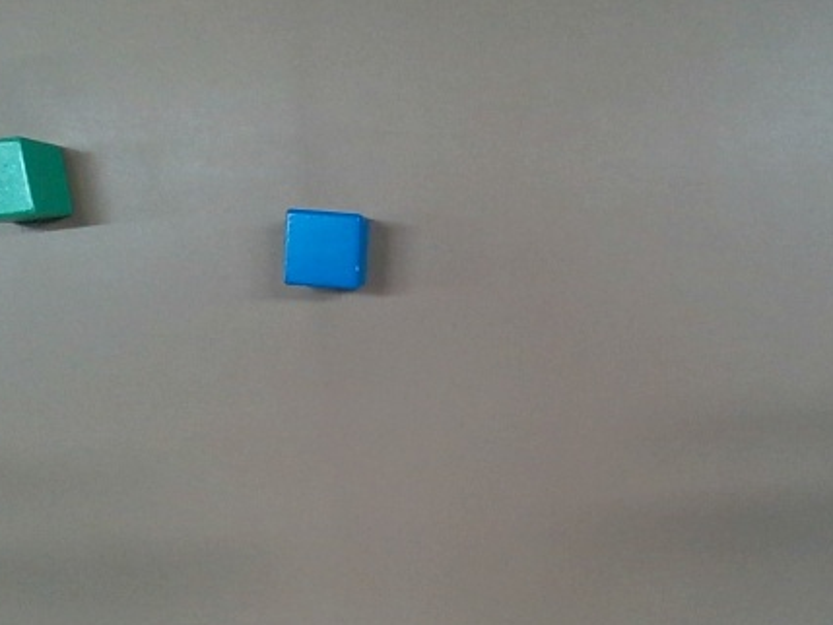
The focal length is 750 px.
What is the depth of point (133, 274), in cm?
55.2
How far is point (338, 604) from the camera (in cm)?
59.4
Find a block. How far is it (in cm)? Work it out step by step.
Pixel: (12, 177)
Edge pixels: (7, 139), (17, 222)
Span in the image = sqrt((17 - 7)^2 + (222 - 139)^2) = 84 px
Actual span: about 5.4 cm
Depth = focal length * actual span / span in the image = 750 * 5.4 / 84 = 48.2 cm
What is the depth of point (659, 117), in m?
0.514
